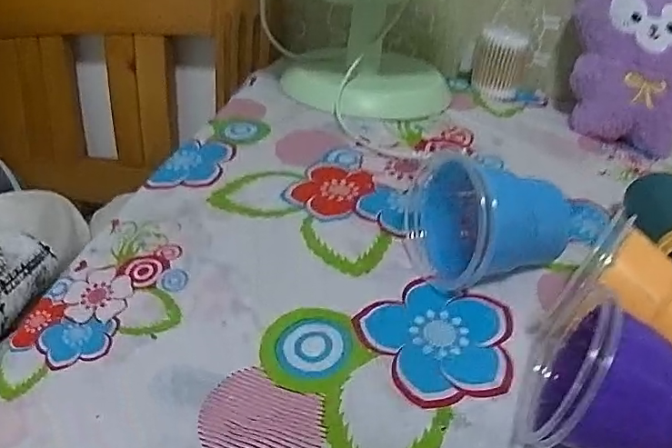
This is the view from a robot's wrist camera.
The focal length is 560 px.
Q1. What's the end-to-end length of the blue cup near [480, 222] in mm?
A1. 96 millimeters

Q2. how wide would u say the blue cup near [480, 222] is
In mm, please.
A2. 67 millimeters

Q3. Depth estimate for the blue cup near [480, 222], please. In mm, please.
A3. 295 millimeters

